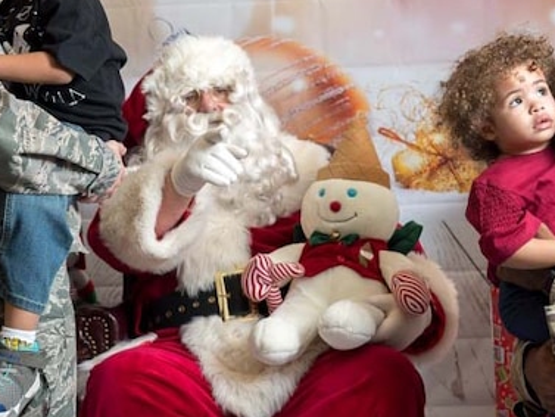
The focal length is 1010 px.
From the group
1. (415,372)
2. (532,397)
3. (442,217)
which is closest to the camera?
(532,397)

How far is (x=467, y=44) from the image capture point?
3291 millimetres

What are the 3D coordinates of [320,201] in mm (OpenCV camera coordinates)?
(106, -18, 2495)

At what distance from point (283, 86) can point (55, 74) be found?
4.52 feet

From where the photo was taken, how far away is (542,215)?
1.76 m

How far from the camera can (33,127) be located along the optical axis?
1.84 metres

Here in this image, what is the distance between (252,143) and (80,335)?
635 mm

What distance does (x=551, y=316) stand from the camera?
5.40ft

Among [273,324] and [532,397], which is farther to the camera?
[273,324]

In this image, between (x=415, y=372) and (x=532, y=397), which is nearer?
(x=532, y=397)

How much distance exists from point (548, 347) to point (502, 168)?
1.07 feet

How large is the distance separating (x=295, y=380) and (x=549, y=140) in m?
0.85

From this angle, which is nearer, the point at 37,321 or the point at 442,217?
the point at 37,321

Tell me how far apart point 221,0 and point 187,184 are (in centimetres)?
125

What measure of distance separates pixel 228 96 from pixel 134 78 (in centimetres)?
87

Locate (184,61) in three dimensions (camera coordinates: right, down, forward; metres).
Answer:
(-0.24, -0.37, 2.60)

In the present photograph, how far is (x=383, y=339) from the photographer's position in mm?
2328

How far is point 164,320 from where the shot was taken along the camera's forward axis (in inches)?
98.7

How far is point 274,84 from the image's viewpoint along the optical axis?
3.32 m

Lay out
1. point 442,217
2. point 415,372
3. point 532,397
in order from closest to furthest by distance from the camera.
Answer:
point 532,397
point 415,372
point 442,217

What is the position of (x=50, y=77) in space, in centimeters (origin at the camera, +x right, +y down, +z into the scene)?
(-45, -26, 203)

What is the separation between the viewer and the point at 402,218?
3342 millimetres

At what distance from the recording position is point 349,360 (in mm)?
2270
